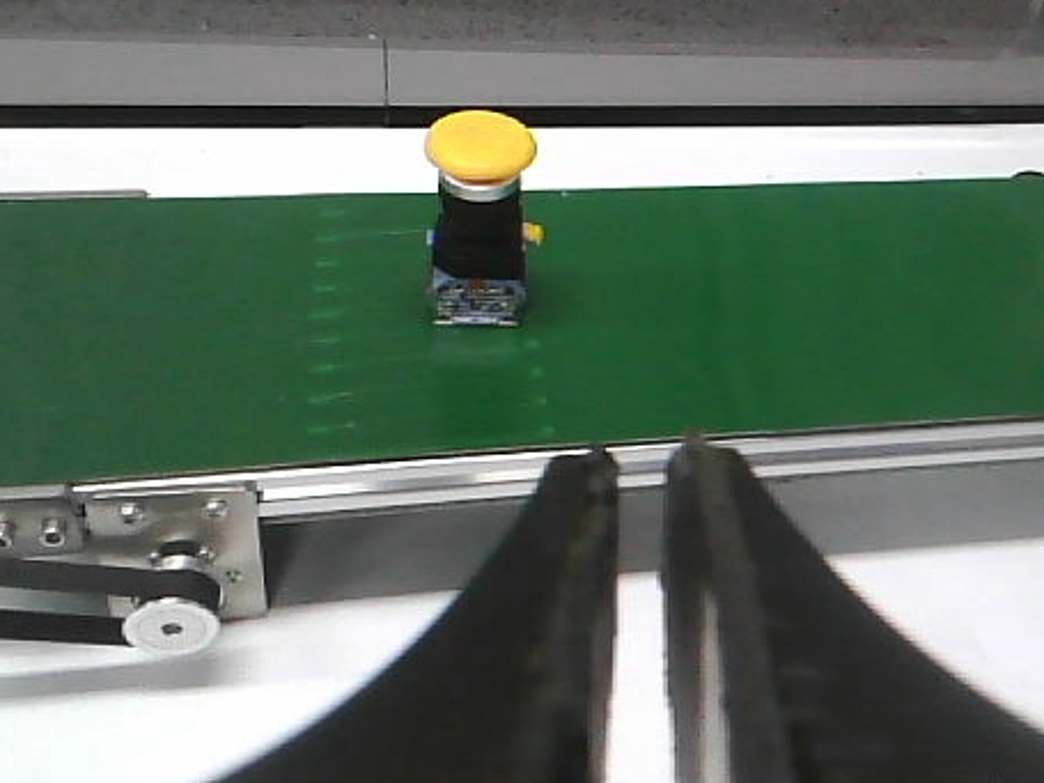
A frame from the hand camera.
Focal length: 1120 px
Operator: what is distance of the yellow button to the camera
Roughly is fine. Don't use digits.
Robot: Thirty-nine centimetres
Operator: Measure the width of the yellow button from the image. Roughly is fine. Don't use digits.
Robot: Four centimetres
